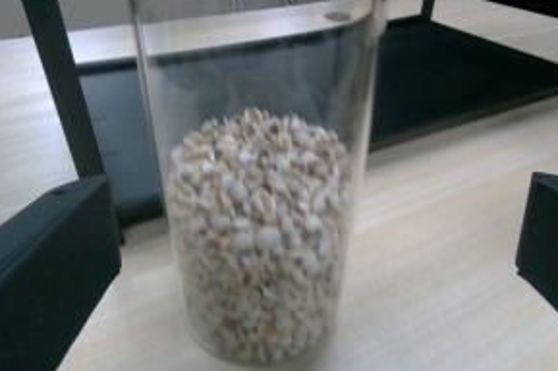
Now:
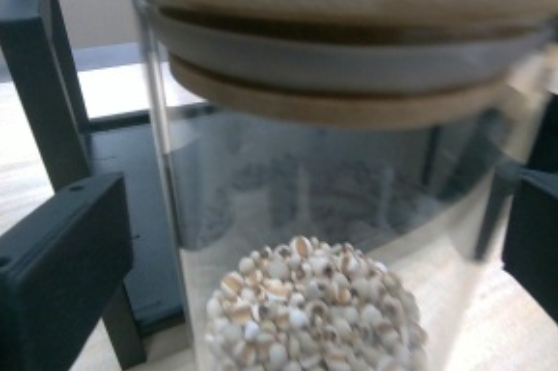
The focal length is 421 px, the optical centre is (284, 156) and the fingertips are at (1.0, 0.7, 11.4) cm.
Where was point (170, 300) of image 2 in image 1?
[148, 190]
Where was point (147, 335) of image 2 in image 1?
[126, 225]
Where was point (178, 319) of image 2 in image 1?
[156, 210]
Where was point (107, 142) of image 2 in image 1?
[90, 84]
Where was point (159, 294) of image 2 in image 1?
[137, 189]
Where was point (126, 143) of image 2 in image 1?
[109, 86]
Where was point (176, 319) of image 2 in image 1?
[154, 210]
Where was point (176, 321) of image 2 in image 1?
[154, 213]
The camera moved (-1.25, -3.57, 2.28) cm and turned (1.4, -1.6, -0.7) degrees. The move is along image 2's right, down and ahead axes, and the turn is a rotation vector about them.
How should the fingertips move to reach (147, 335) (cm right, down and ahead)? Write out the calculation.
In image 1: (126, 225)
Lens distortion: small
Without the rotation = (126, 225) rotated by (-1.4, 1.6, 0.7) degrees = (138, 233)
Disparity in y = 233 − 335 = -102 px
Pixels from centre = 233 − 156 = 77 px
Depth = (focal length × move down − pixels from centre × move ahead) / disparity = (421 × (-3.57) − 77 × 2.28) / (-102) = (-1502.97 − 175.56) / (-102) = -1678.53 / (-102) = 16.5 cm
Right of the camera = (x − centre x) × depth / focal length = (147 − 284) × 16.5 / 421 = -5.4 cm
Down from the camera = (y − centre y) × depth / focal length = (335 − 156) × 16.5 / 421 = 7.0 cm
From the fingertips = (right, down, depth) − fingertips = (-5.4, 7.0, 16.5) − (1.0, 0.7, 11.4) = (-6.4, 6.3, 5.1) cm
Is that point where the fingertips would close? no
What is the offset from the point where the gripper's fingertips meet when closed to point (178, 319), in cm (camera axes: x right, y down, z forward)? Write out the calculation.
In image 1: (156, 210)
Lens distortion: small
Without the rotation = (156, 210) rotated by (-1.4, 1.6, 0.7) degrees = (168, 219)
Disparity in y = 219 − 319 = -100 px
Pixels from centre = 219 − 156 = 63 px
Depth = (focal length × move down − pixels from centre × move ahead) / disparity = (421 × (-3.57) − 63 × 2.28) / (-100) = (-1502.97 − 143.64) / (-100) = -1646.61 / (-100) = 16.5 cm
Right of the camera = (x − centre x) × depth / focal length = (178 − 284) × 16.5 / 421 = -4.2 cm
Down from the camera = (y − centre y) × depth / focal length = (319 − 156) × 16.5 / 421 = 6.4 cm
From the fingertips = (right, down, depth) − fingertips = (-4.2, 6.4, 16.5) − (1.0, 0.7, 11.4) = (-5.2, 5.7, 5.1) cm
Is that point where the fingertips would close? no
